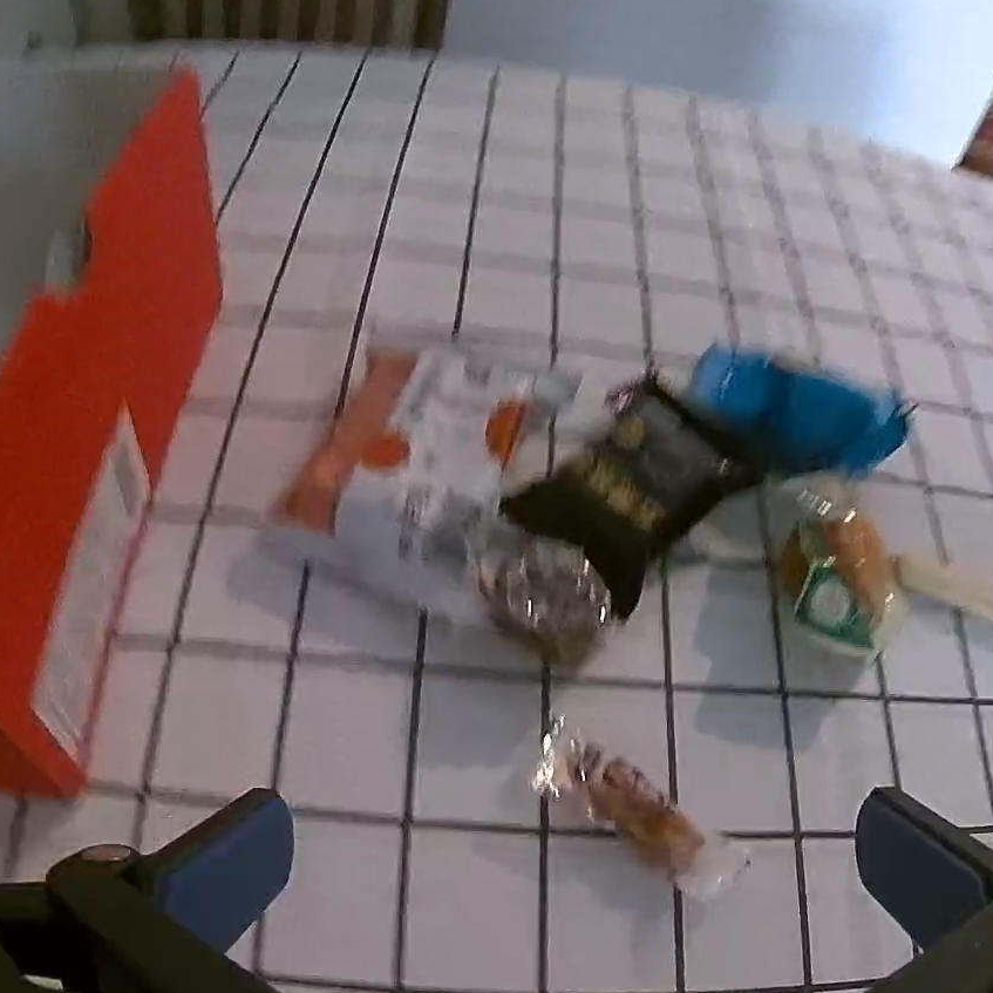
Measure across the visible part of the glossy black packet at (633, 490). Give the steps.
True size ≈ 4.4 cm
Endpoints: (585, 441), (682, 539)
Size in pixels = √((682 - 585)² + (539 - 441)²) = 138 px
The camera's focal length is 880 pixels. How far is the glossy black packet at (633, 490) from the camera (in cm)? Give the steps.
Distance = focal length × true size / size in pixels = 880 × 4.4 / 138 = 28.1 cm
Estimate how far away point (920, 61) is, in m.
0.989
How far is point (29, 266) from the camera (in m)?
0.281
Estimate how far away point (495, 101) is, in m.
0.418
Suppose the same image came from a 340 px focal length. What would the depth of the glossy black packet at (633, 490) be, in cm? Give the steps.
Distance = focal length × true size / size in pixels = 340 × 4.4 / 138 = 10.8 cm
